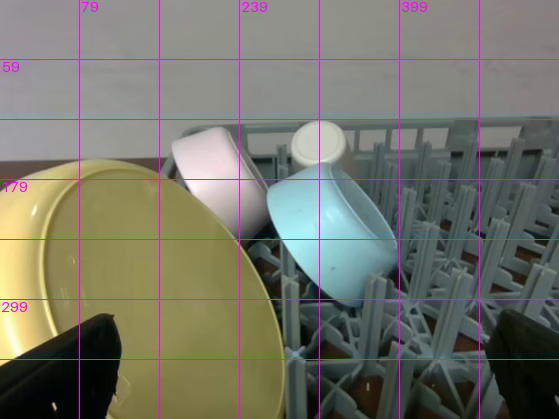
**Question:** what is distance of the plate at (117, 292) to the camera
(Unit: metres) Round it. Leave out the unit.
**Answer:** 0.15

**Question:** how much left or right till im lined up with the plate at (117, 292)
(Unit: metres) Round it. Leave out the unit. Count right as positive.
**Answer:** -0.07

